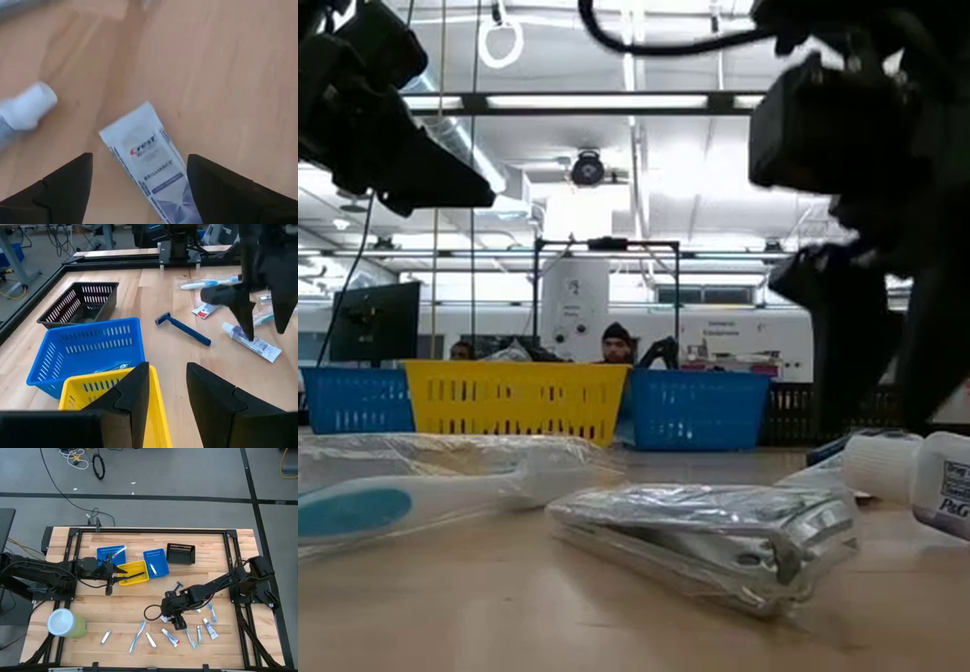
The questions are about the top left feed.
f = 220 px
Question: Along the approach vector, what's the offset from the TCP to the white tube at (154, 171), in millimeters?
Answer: 10 millimeters

